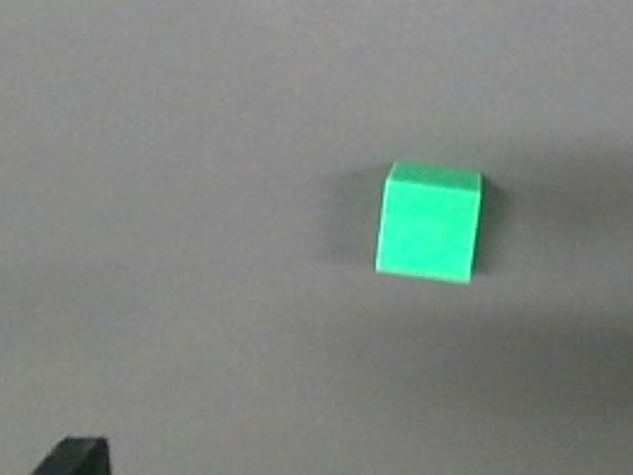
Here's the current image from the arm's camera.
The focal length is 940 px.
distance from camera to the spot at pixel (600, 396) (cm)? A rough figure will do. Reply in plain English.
39 centimeters from the camera.
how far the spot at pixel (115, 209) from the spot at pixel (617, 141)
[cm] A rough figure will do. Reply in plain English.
I'd say 21 centimeters.
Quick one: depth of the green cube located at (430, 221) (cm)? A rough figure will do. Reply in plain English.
Depth: 34 centimeters.
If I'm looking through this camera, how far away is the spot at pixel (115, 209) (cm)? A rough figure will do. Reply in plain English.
40 centimeters.
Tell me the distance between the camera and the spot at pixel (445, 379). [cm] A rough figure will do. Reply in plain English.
About 40 centimeters from the camera.
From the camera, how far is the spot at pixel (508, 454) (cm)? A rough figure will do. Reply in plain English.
40 centimeters, roughly.
